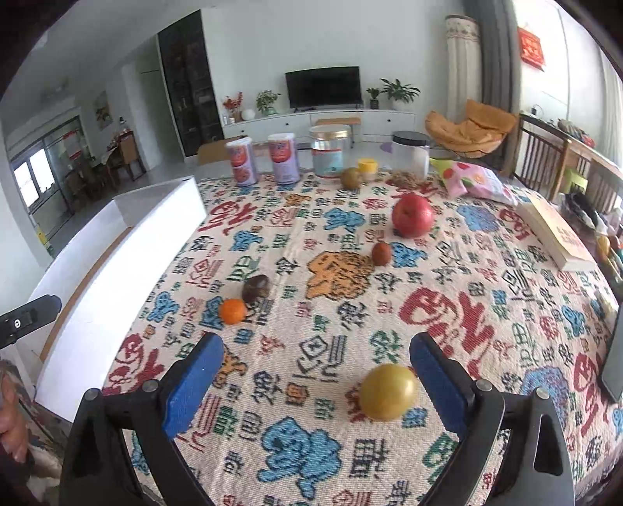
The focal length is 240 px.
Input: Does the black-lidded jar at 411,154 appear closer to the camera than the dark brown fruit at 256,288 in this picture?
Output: No.
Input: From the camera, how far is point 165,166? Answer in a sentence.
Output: Point 165,166 lies at roughly 324.7 centimeters from the camera.
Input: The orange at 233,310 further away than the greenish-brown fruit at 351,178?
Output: No.
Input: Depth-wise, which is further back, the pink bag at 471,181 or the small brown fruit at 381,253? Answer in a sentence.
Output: Of the pink bag at 471,181 and the small brown fruit at 381,253, the more remote from the camera is the pink bag.
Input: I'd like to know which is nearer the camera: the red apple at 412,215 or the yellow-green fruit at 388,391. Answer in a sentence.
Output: Between the red apple at 412,215 and the yellow-green fruit at 388,391, the one that comes first in depth is the yellow-green fruit.
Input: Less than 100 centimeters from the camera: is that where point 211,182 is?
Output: Yes.
